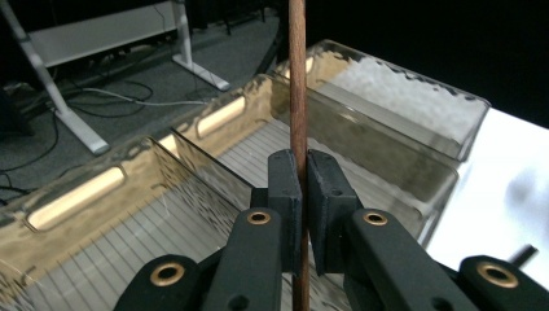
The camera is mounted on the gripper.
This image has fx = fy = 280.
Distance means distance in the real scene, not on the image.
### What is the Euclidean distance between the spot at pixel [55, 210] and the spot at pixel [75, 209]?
Roughly 0.7 inches

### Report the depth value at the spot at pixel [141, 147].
Roughly 11.1 inches

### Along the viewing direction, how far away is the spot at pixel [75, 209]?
Roughly 10.4 inches

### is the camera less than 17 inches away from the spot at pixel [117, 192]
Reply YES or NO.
YES

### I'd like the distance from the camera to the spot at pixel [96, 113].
Roughly 57.1 inches

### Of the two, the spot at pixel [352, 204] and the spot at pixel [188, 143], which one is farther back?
The spot at pixel [188, 143]

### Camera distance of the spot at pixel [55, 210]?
Roughly 9.7 inches

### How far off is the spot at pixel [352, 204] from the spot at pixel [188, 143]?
Roughly 9.0 inches

